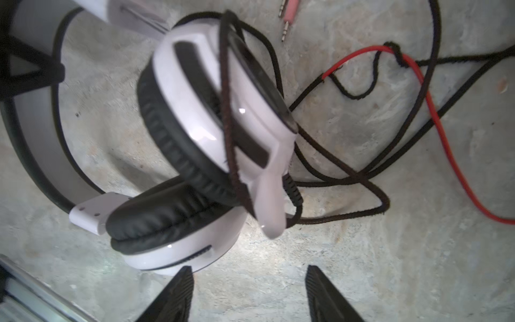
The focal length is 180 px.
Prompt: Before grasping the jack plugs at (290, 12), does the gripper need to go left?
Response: No.

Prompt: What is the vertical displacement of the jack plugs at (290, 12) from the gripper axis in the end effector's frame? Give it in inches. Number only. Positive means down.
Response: -5.3

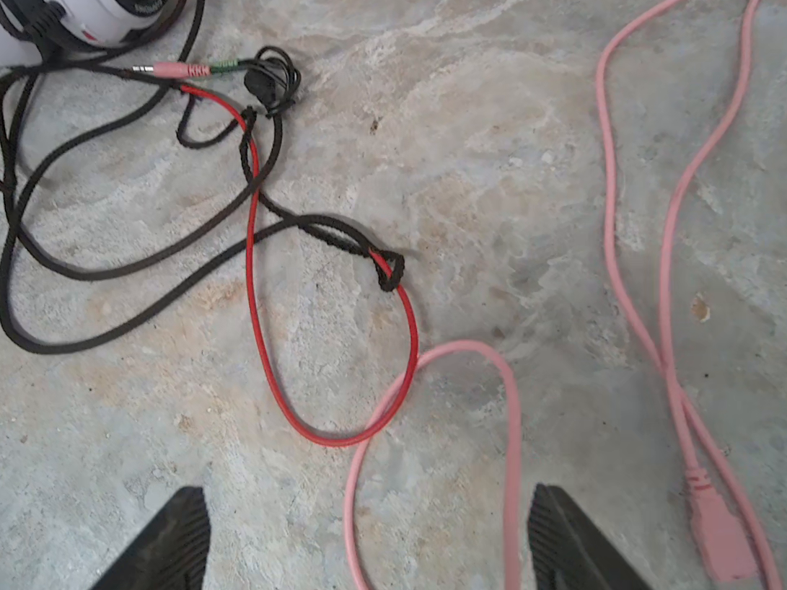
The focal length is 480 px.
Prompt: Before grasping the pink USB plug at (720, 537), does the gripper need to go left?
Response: No.

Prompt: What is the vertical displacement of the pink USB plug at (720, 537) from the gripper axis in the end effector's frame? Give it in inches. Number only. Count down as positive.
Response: 3.5

